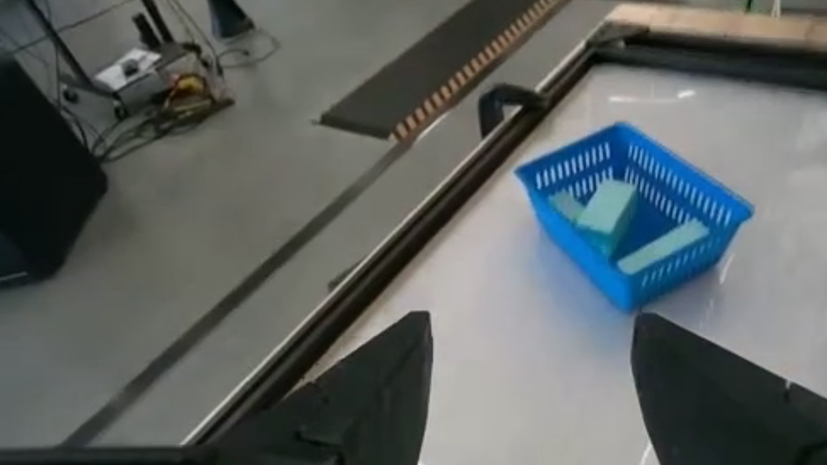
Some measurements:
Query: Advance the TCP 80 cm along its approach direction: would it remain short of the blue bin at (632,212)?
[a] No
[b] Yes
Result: a
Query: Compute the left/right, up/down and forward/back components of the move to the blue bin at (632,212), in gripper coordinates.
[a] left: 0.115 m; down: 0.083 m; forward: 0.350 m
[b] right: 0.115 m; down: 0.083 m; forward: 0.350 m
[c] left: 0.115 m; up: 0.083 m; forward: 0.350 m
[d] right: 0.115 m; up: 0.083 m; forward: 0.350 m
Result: b
